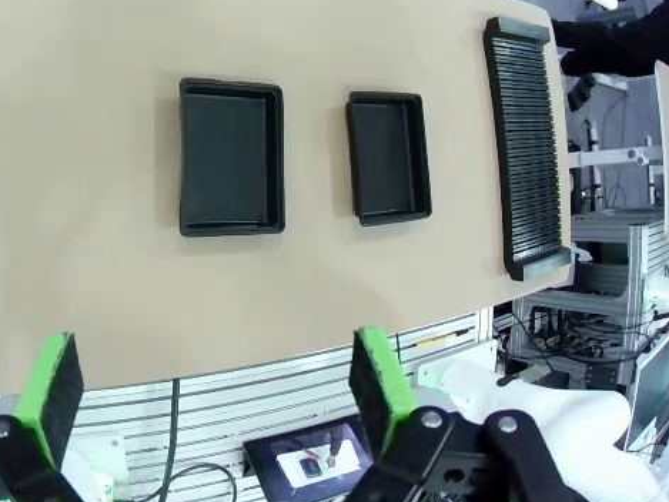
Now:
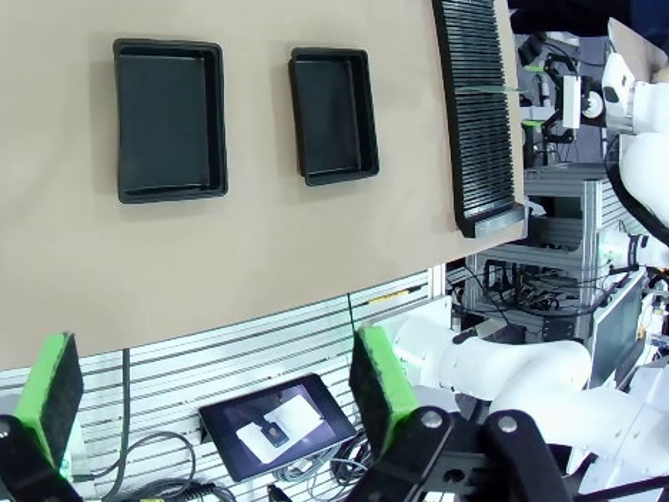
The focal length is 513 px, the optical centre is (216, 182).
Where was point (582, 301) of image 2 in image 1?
[626, 347]
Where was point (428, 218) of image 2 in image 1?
[478, 261]
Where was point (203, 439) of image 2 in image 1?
[246, 473]
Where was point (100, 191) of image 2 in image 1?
[162, 224]
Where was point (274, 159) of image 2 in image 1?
[330, 199]
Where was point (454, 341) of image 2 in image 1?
[498, 383]
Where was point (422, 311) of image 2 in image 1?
[469, 354]
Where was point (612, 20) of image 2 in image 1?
[659, 63]
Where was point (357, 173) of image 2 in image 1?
[410, 214]
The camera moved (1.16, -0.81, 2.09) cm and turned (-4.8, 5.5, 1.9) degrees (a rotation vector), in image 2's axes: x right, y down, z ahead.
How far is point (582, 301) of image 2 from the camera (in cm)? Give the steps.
Same point in image 1: (626, 347)
Lens distortion: too large to triangulate
Estimated depth ≈ 154.4 cm
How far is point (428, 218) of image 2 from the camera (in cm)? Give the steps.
Same point in image 1: (478, 261)
Lens distortion: too large to triangulate
Estimated depth ≈ 84.2 cm
